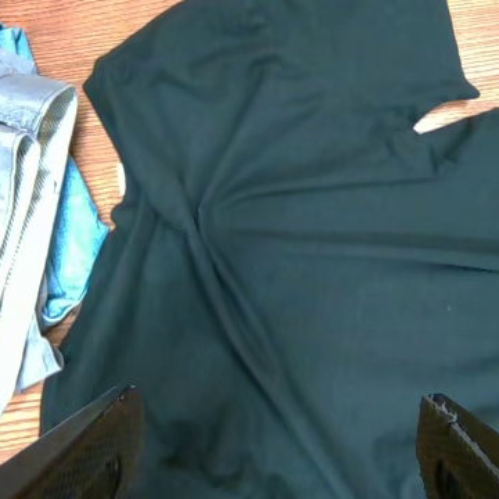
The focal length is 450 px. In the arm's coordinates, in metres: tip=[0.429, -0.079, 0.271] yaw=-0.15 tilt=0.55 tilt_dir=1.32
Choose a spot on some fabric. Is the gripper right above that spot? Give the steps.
Fabric: at (79, 229)
Spot straight below the gripper: (260, 323)
Error right in the picture ≈ -0.142 m
Error up in the picture ≈ 0.073 m
Picture right, in the arm's axes = (cos(yaw), sin(yaw)) = (cos(-0.15), sin(-0.15)) = (0.989, -0.149)
Picture up, in the arm's axes = (-sin(yaw), cos(yaw)) = (0.149, 0.989)
Move = error right * picture right + error up * picture up = -0.142 * (0.989, -0.149) + 0.073 * (0.149, 0.989) = (-0.130, 0.093) m
Goal = tip + move = (0.429, -0.079) + (-0.130, 0.093) = (0.299, 0.014) m
Length of the move = sqrt((-0.130)^2 + 0.093^2) = 0.160 m
Lined up (within 0.02 m)? 0.160 >= 0.02, so no
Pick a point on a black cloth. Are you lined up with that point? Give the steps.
Black cloth: at (354, 264)
Spot straight below the gripper: (260, 323)
Error right in the picture ≈ 0.077 m
Error up in the picture ≈ 0.049 m
Picture right, in the arm's axes = (cos(yaw), sin(yaw)) = (cos(-0.15), sin(-0.15)) = (0.989, -0.149)
Picture up, in the arm's axes = (-sin(yaw), cos(yaw)) = (0.149, 0.989)
Move = error right * picture right + error up * picture up = 0.077 * (0.989, -0.149) + 0.049 * (0.149, 0.989) = (0.083, 0.037) m
Goal = tip + move = (0.429, -0.079) + (0.083, 0.037) = (0.512, -0.042) m
Length of the move = sqrt(0.083^2 + 0.037^2) = 0.091 m
Lined up (within 0.02 m)? 0.091 >= 0.02, so no
